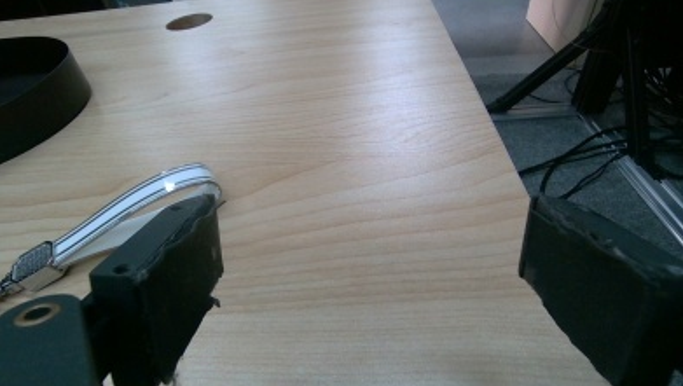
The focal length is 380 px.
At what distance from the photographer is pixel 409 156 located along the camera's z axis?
0.637 ft

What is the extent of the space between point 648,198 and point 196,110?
1189mm

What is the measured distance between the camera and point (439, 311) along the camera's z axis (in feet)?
0.430

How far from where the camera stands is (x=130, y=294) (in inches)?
2.43

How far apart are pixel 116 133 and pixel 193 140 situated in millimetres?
60

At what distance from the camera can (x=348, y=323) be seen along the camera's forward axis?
0.131 meters

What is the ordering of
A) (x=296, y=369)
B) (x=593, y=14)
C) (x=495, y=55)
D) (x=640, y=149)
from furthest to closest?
(x=495, y=55) > (x=593, y=14) > (x=640, y=149) > (x=296, y=369)

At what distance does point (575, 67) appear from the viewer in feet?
4.706

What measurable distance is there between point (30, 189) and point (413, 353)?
0.222m

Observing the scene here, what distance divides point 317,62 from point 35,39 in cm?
23.3

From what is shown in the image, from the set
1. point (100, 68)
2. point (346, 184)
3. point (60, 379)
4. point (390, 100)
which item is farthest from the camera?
point (100, 68)

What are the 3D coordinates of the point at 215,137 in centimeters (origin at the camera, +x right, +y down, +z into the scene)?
(-7.6, -3.4, 22.8)

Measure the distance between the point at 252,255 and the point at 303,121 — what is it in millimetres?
101

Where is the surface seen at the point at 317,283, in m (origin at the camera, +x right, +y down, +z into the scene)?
(-0.009, 0.035, 0.145)

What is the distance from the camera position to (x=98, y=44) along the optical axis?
14.97 inches

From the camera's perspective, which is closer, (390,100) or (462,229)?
(462,229)

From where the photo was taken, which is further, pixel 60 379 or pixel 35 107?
pixel 35 107

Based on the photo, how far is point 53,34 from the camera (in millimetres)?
427

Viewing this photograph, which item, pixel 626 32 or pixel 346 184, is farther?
pixel 626 32

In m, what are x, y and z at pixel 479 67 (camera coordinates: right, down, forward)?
(0.599, -0.546, 1.646)

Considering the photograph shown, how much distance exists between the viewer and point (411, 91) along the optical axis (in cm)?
24.2

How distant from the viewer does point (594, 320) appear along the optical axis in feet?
0.232

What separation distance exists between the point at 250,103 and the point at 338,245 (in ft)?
0.456
